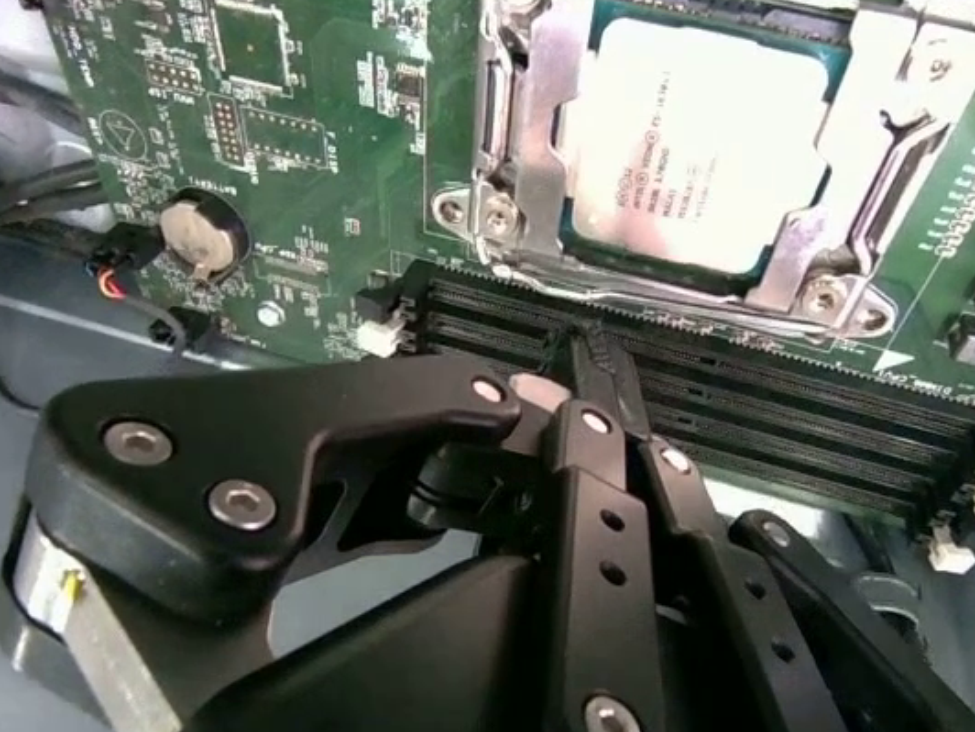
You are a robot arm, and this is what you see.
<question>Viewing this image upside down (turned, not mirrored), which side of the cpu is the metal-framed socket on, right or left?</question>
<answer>Right</answer>
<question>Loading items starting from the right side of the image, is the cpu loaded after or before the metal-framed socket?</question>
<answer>Before</answer>
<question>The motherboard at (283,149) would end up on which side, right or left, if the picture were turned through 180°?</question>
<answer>Right</answer>
